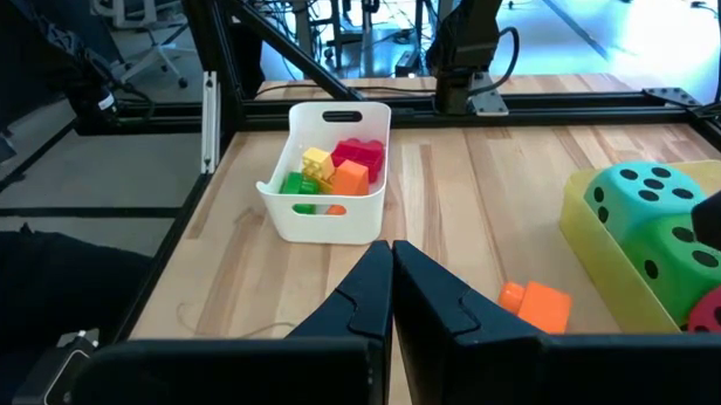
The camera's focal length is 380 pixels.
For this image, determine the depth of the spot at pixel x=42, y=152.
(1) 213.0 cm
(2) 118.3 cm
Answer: (1) 213.0 cm
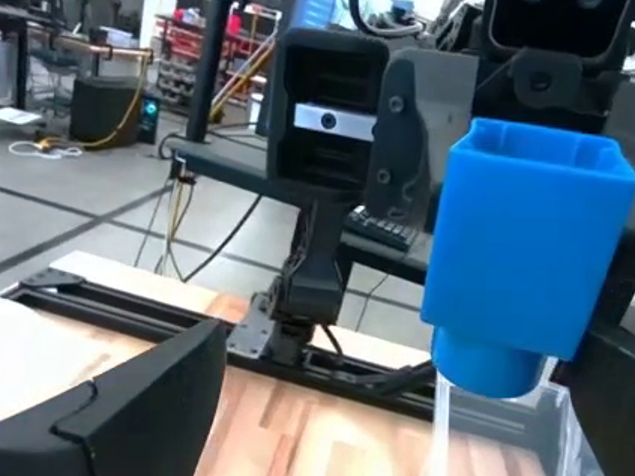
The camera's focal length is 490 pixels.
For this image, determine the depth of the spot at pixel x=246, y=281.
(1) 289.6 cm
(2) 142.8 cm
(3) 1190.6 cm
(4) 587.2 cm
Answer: (1) 289.6 cm
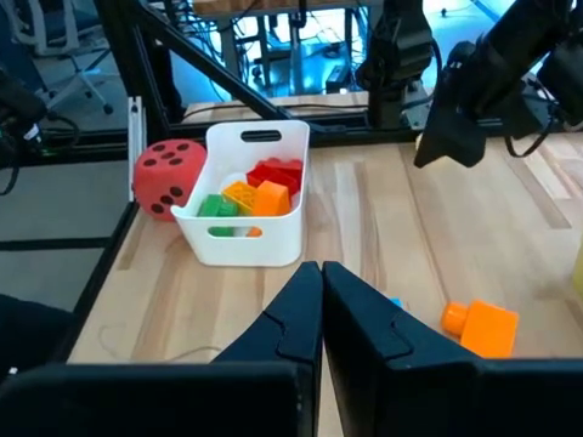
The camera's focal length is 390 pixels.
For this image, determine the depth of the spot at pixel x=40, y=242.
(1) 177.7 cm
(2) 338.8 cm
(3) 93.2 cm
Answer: (1) 177.7 cm
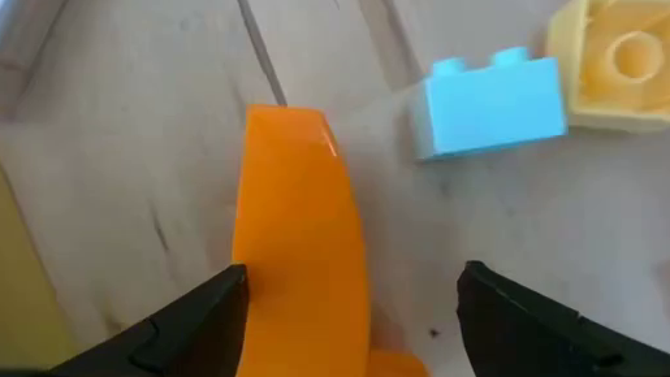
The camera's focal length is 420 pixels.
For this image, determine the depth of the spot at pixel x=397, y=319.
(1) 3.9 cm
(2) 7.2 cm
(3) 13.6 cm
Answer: (3) 13.6 cm
